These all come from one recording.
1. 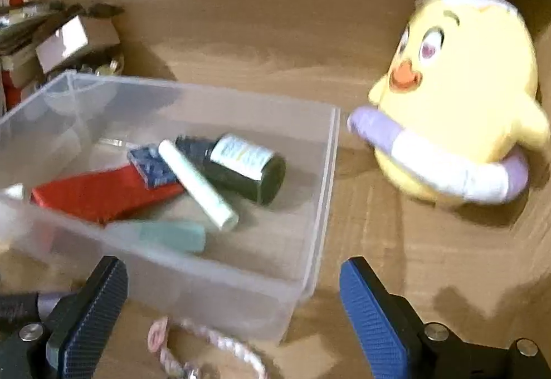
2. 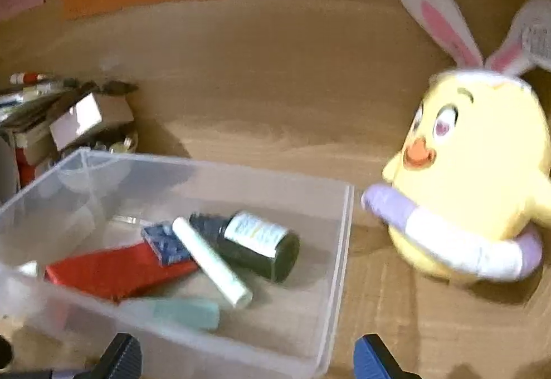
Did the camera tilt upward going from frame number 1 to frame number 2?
yes
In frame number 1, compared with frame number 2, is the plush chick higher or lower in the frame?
higher
